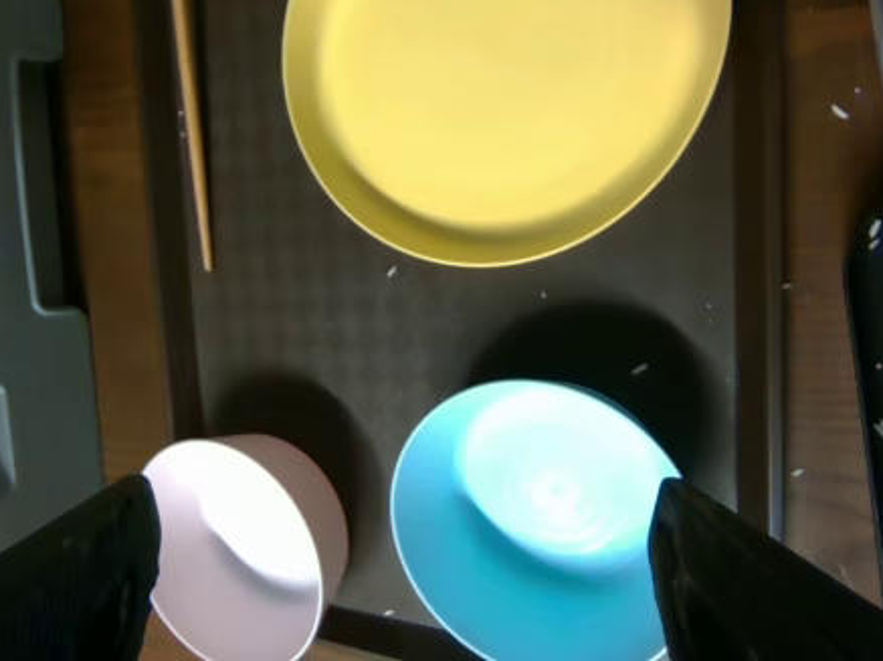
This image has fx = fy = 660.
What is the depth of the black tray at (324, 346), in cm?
32.6
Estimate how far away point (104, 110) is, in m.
0.38
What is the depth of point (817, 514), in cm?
24.7
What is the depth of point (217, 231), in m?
0.35
